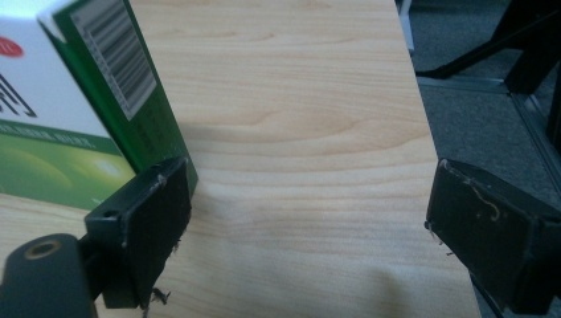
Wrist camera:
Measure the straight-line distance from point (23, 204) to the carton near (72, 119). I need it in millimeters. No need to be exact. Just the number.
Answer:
86
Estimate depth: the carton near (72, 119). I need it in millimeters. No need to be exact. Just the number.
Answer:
87
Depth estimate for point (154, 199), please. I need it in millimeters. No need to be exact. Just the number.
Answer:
70
